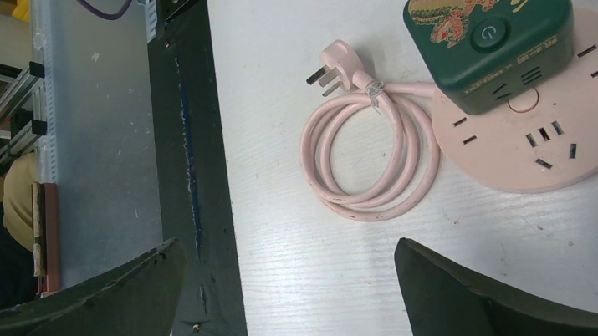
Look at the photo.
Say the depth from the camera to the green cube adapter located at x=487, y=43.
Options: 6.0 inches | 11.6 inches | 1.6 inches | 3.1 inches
6.0 inches
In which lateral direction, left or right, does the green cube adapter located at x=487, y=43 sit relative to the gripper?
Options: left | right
right
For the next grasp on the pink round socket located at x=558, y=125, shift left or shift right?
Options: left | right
right
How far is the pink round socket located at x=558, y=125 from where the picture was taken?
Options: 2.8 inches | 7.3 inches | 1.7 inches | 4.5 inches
7.3 inches
